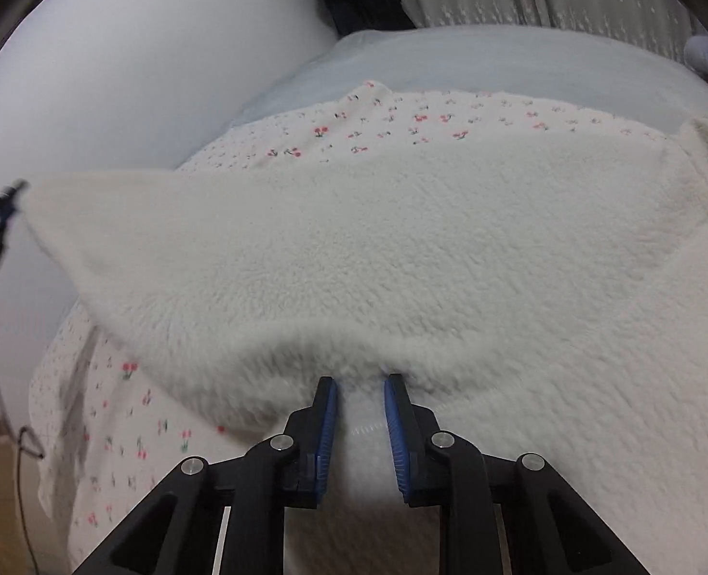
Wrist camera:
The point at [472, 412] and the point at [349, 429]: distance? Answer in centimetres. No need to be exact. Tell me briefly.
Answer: My estimate is 4 centimeters.
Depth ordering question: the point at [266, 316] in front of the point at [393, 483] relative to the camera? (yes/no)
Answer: No.
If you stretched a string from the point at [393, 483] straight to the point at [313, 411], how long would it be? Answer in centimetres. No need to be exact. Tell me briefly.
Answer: They're about 3 centimeters apart.
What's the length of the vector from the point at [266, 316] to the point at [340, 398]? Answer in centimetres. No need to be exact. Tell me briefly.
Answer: About 5 centimeters apart.
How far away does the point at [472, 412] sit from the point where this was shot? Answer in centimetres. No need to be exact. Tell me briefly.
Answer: It's about 9 centimeters away.
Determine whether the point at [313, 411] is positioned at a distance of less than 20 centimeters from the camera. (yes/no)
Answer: Yes.
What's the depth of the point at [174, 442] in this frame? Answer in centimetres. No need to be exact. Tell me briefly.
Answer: 11 centimeters from the camera.
